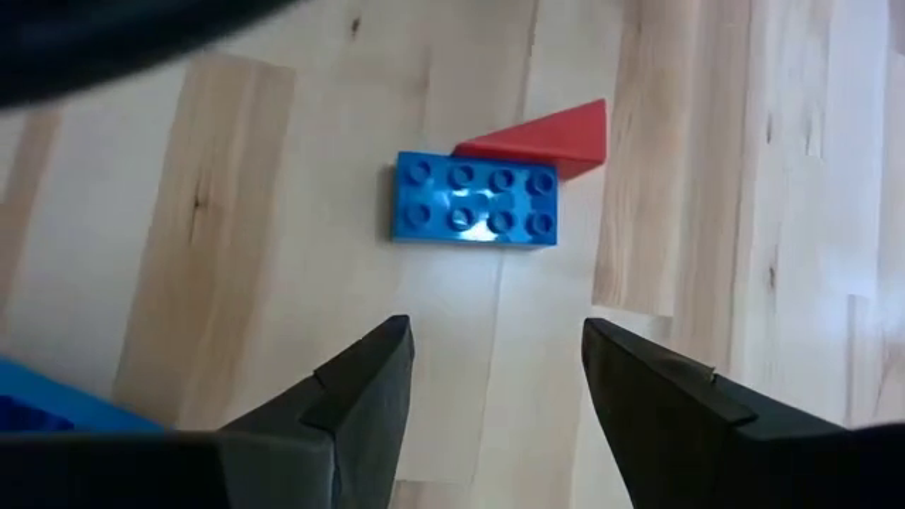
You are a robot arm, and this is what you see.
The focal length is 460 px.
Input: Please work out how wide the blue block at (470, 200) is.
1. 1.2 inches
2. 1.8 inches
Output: 1
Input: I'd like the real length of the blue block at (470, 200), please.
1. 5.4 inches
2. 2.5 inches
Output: 2
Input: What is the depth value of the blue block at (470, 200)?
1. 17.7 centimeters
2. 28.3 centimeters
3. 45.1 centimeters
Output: 1
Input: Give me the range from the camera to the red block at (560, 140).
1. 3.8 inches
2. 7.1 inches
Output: 2
